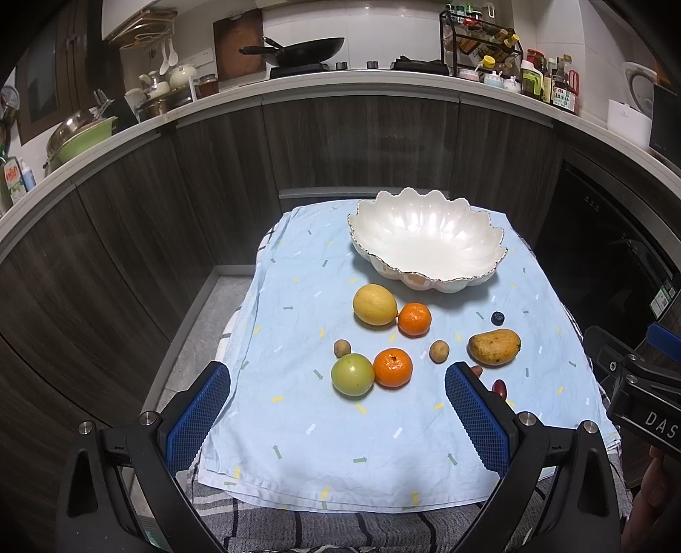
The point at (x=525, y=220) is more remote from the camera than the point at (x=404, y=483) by 57.0 cm.
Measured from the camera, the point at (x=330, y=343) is 34.4 cm away.
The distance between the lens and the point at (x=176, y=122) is 64.2 cm.
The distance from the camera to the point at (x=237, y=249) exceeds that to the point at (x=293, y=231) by 51.2 cm.
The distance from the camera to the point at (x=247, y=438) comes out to 25.3 cm.
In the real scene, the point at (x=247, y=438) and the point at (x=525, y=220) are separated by 106.6 cm, point to point.
